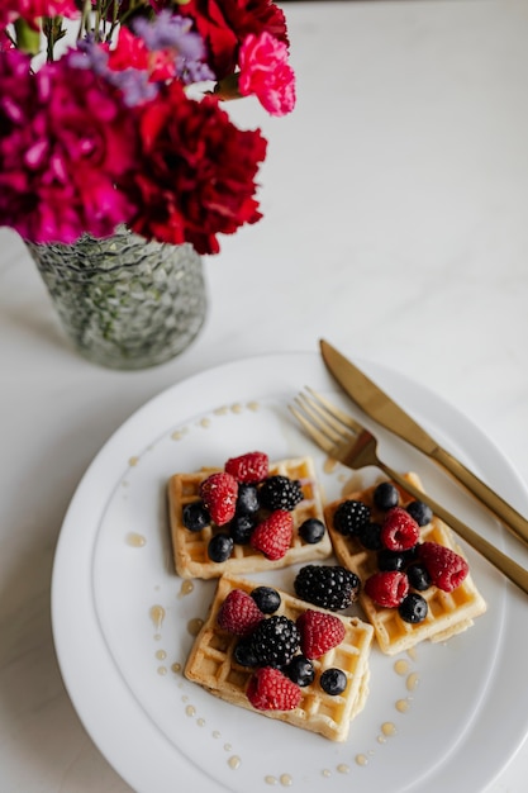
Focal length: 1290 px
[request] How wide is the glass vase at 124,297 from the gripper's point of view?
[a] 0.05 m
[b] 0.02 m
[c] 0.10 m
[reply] [c]
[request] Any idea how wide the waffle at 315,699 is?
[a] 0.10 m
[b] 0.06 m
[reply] [b]
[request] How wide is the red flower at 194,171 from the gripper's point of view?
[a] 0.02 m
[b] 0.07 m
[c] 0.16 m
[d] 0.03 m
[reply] [b]
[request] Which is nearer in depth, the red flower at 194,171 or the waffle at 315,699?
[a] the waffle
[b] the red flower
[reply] [b]
